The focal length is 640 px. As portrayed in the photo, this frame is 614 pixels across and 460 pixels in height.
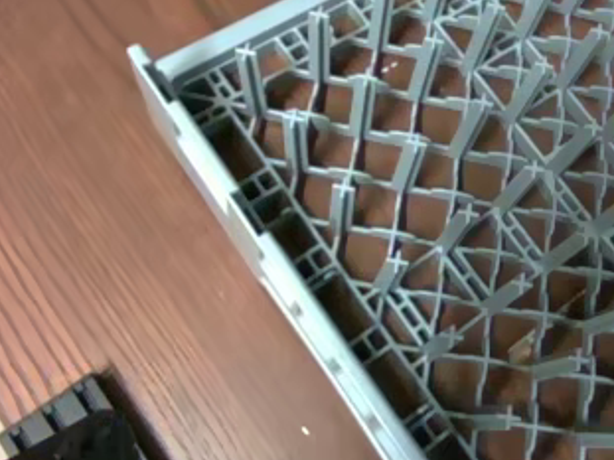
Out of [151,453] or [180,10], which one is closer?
[151,453]

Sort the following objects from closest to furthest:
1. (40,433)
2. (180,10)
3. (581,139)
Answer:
(40,433) < (581,139) < (180,10)

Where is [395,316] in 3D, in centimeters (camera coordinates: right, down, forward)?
(6.2, 5.9, 43.8)

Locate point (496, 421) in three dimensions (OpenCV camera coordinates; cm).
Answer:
(12.5, 12.7, 41.1)

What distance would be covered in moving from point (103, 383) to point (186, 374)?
51mm

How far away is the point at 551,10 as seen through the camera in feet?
1.67

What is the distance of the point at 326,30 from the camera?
0.49 m

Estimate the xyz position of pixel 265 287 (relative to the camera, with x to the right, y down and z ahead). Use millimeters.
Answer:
(-26, 39, 454)

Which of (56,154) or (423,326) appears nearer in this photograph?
(423,326)

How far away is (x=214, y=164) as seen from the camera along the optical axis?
382mm

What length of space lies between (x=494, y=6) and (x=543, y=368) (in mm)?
276

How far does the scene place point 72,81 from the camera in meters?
0.51

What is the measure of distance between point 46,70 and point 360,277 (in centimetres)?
27.8

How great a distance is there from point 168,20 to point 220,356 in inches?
10.30

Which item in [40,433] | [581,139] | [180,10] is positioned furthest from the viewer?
[180,10]

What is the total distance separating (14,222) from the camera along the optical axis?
18.82 inches

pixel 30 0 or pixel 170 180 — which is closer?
pixel 170 180

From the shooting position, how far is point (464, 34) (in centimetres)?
49.9

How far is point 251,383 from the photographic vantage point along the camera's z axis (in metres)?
0.44

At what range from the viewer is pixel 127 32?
0.52 metres

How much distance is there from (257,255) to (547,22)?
31.7cm

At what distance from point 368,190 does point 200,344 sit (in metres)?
0.15

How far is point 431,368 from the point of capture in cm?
42.9
